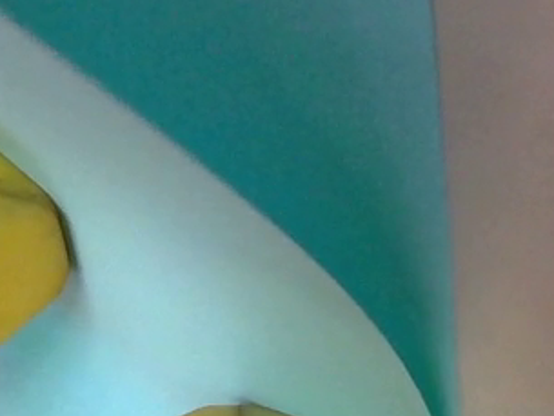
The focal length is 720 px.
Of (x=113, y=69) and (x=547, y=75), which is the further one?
(x=113, y=69)

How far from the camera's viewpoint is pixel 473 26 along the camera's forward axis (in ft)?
0.159

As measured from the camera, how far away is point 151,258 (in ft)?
0.300

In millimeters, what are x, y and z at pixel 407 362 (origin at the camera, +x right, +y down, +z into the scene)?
(12, 14, 68)

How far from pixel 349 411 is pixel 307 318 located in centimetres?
1.1

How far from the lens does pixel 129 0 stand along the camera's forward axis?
7.2 centimetres

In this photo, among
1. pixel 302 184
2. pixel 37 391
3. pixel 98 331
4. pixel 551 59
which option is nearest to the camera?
pixel 551 59

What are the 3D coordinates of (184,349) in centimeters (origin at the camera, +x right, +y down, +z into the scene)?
(-1.2, 1.9, 9.6)

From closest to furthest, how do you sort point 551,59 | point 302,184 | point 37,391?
point 551,59 < point 302,184 < point 37,391

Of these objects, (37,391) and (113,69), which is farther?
(37,391)

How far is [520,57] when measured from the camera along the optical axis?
0.155 ft

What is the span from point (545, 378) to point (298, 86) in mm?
32

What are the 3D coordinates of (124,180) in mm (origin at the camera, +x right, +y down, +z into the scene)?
(-19, -3, 87)

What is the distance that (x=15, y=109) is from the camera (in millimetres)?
98

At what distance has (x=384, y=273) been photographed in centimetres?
6.5

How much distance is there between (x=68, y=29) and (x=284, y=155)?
0.032m

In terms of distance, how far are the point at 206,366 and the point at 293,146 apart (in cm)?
4.0

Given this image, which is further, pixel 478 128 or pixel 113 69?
pixel 113 69

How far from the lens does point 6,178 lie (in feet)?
0.356

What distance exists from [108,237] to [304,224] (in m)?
0.039

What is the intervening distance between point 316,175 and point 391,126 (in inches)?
0.41

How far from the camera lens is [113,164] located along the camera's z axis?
87mm

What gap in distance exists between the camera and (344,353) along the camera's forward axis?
73 millimetres
